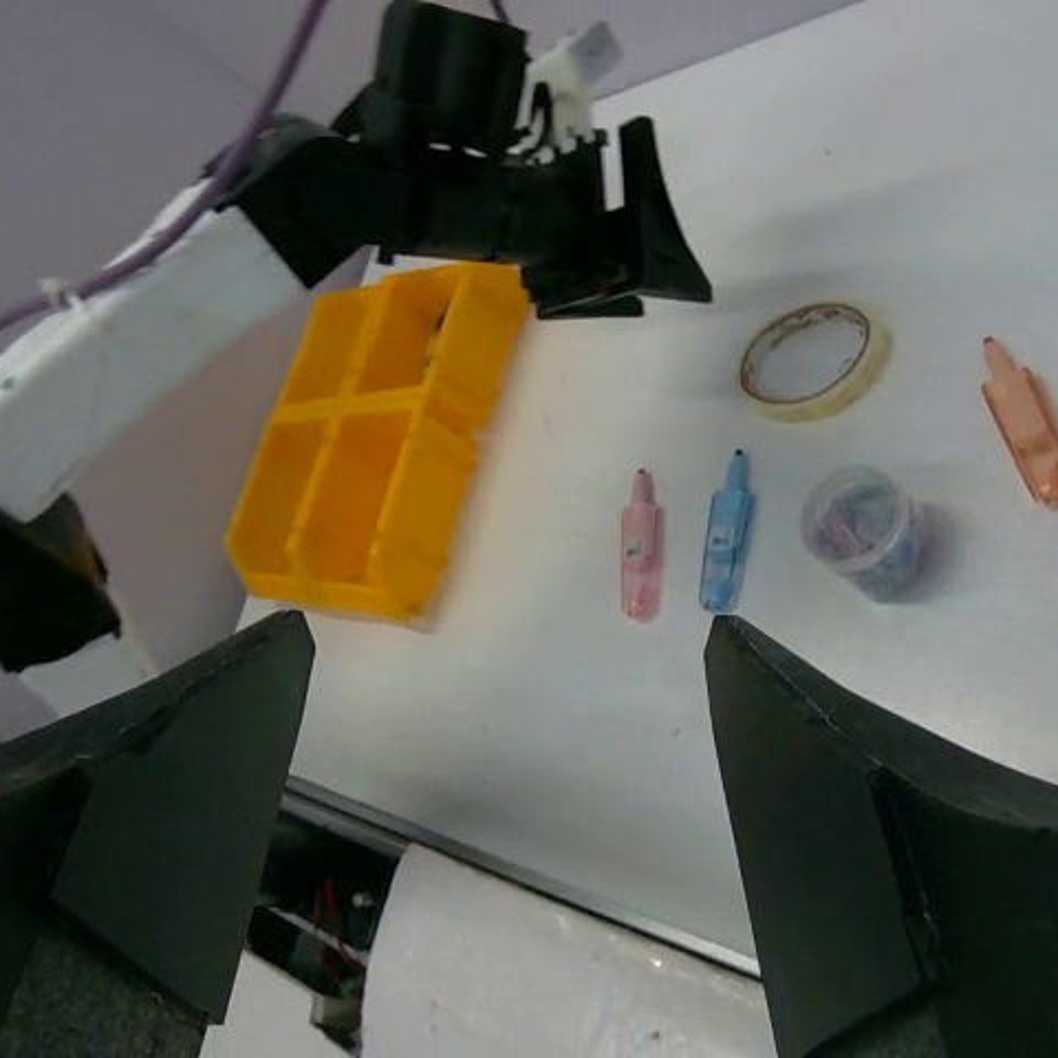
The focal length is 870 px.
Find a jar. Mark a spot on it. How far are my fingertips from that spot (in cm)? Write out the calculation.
Where the fingertips would meet: at (503, 634), depth ≈ 14.9 cm
Jar: at (862, 530), depth ≈ 47.3 cm
Forward = object depth − fingertip depth = 47.3 − 14.9 = 32.4 cm
Right of the fingertips ≈ 18.4 cm
Down from the fingertips ≈ -1.5 cm
Distance = √(forward² + right² + down²) = √(32.4² + 18.4² + (-1.5)²) = 37.3 cm
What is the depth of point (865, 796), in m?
0.077
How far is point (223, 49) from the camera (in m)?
0.933
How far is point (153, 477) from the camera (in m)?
0.894
